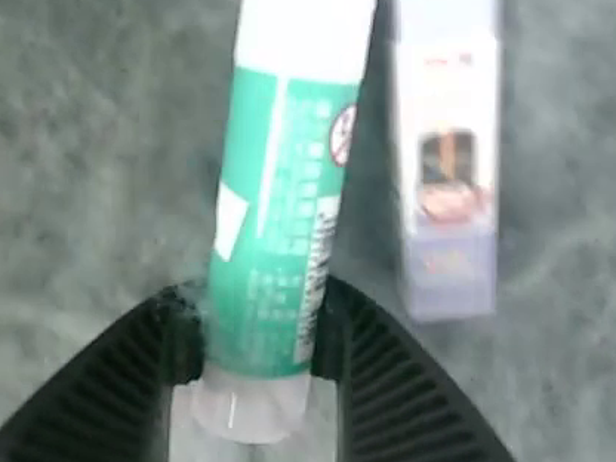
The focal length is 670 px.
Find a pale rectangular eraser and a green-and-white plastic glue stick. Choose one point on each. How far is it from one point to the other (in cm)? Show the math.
Pale rectangular eraser: pixel (444, 153), depth ≈ 11.5 cm
Green-and-white plastic glue stick: pixel (285, 193), depth ≈ 10.5 cm
Difference in the image plane ≈ 2.8 cm
Depth difference = 11.5 - 10.5 = 1.0 cm
Total distance = √(difference in the image plane² + depth difference²) = √(2.8² + 1.0²) = 3.0 cm
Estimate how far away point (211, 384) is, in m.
0.117
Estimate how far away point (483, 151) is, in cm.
11.5
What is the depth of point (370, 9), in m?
0.104
